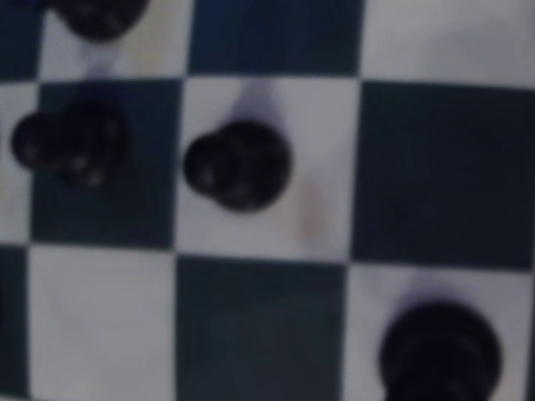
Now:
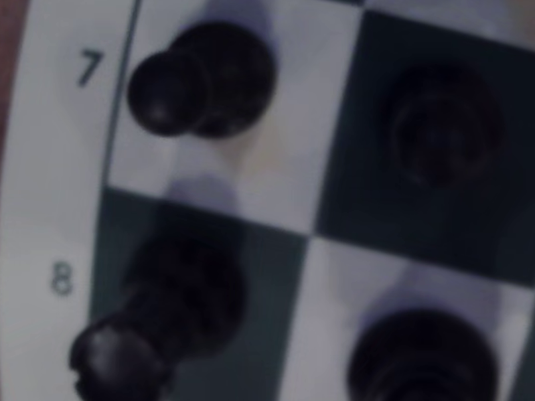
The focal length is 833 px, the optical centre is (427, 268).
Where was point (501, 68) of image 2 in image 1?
[120, 98]
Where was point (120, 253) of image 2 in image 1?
out of view
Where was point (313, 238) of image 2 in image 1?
[31, 248]
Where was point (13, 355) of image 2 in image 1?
out of view
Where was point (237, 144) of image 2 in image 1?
out of view
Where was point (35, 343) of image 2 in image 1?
out of view
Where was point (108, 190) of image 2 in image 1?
out of view
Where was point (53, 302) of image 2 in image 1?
out of view
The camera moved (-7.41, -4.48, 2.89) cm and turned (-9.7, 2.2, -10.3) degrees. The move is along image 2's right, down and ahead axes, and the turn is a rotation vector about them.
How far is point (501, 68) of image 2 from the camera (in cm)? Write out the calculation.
Same point in image 1: (120, 98)
Lens distortion: too large to triangulate
Depth ≈ 12.5 cm
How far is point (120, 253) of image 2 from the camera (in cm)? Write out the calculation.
Same point in image 1: out of view, so can't triangulate
Depth ≈ 13.7 cm
